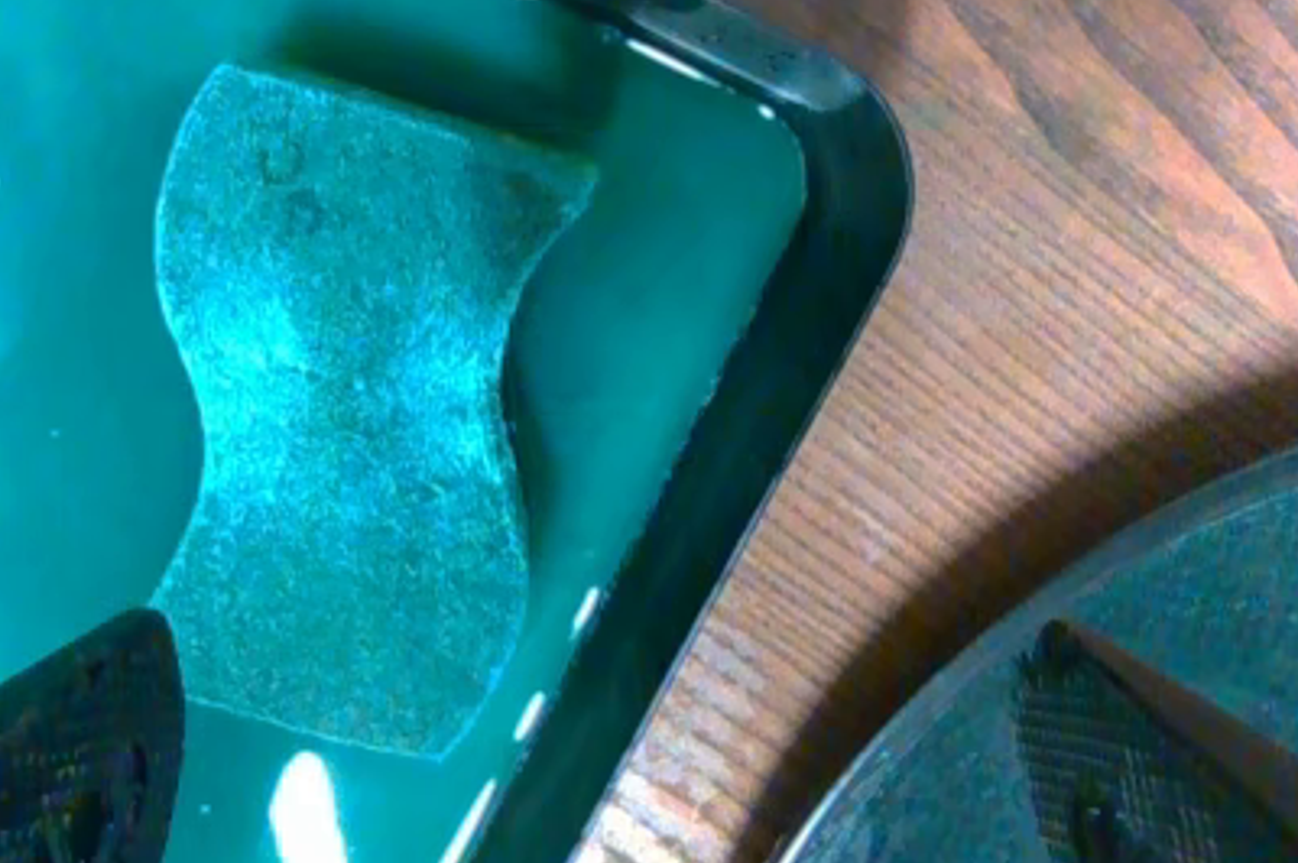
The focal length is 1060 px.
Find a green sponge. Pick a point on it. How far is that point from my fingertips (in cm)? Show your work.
Where the fingertips would meet: pixel (589, 672), depth ≈ 9.5 cm
Green sponge: pixel (358, 222), depth ≈ 17.6 cm
Forward = object depth − fingertip depth = 17.6 − 9.5 = 8.1 cm
Right of the fingertips ≈ -3.9 cm
Down from the fingertips ≈ -4.7 cm
Total distance = √(forward² + right² + down²) = √(8.1² + (-3.9)² + (-4.7)²) = 10.1 cm
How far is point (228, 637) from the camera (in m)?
0.189
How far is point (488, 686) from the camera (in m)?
0.193
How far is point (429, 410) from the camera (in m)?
0.185
